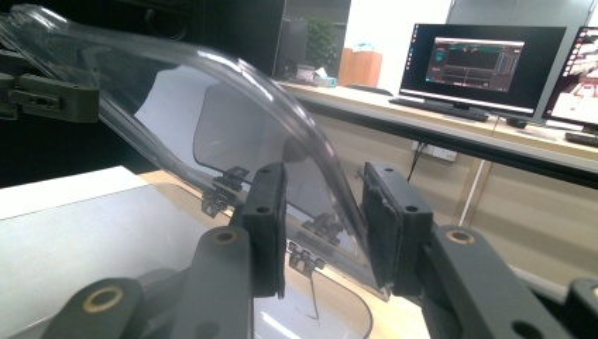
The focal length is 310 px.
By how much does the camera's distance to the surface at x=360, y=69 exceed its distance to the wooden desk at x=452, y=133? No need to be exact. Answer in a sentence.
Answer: The extra depth of the surface at x=360, y=69 over the wooden desk at x=452, y=133 is 287 centimeters.
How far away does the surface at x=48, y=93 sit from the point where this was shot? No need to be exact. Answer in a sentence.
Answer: Relative to the camera, the surface at x=48, y=93 sits at a depth of 19 centimeters.
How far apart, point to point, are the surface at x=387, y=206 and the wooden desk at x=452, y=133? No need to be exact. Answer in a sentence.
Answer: The distance separating the surface at x=387, y=206 and the wooden desk at x=452, y=133 is roughly 95 centimeters.
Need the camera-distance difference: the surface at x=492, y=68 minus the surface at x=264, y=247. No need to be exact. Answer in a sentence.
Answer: Subtracting the depth of the surface at x=264, y=247 from that of the surface at x=492, y=68 gives 128 centimeters.
